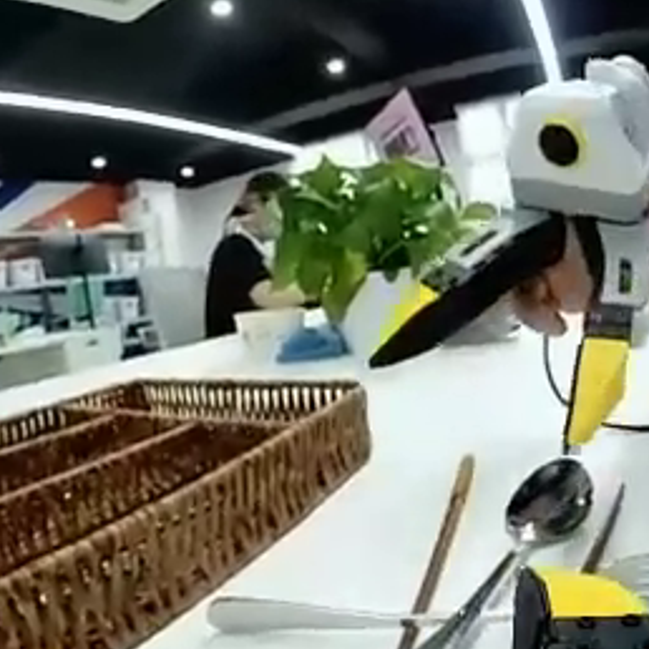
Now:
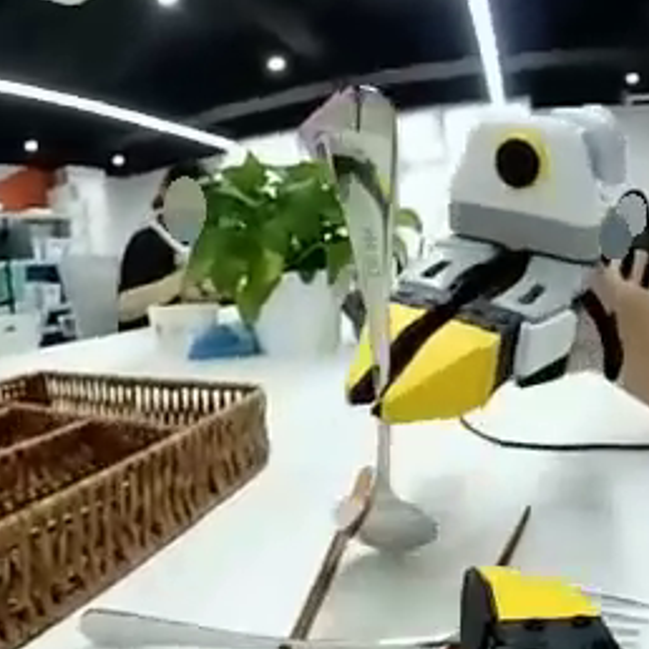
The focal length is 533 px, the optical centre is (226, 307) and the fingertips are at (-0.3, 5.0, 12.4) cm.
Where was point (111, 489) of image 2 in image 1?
[231, 484]
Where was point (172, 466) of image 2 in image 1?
[285, 461]
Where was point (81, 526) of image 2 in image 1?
[204, 521]
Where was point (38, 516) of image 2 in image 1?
[163, 513]
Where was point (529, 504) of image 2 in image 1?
[624, 482]
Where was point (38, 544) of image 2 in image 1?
[164, 539]
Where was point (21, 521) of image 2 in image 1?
[142, 520]
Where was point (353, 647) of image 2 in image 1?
[472, 618]
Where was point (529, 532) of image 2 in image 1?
[625, 508]
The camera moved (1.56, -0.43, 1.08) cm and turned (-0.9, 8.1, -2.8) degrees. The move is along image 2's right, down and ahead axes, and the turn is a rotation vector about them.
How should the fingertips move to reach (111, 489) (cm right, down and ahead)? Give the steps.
Match in image 1: (231, 484)
Lens distortion: too large to triangulate
Depth by eye ≈ 21.8 cm
Right of the camera ≈ -5.0 cm
Down from the camera ≈ 7.9 cm
Offset = (right, down, depth) − fingertips = (-5.0, 7.9, 21.8) − (-0.3, 5.0, 12.4) = (-4.7, 2.9, 9.4) cm
Between the fingers? no
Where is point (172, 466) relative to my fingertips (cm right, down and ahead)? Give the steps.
Match in image 1: (285, 461)
Lens distortion: too large to triangulate
Depth by eye ≈ 26.0 cm
Right of the camera ≈ -2.7 cm
Down from the camera ≈ 8.1 cm
Offset = (right, down, depth) − fingertips = (-2.7, 8.1, 26.0) − (-0.3, 5.0, 12.4) = (-2.4, 3.1, 13.6) cm
Between the fingers? no
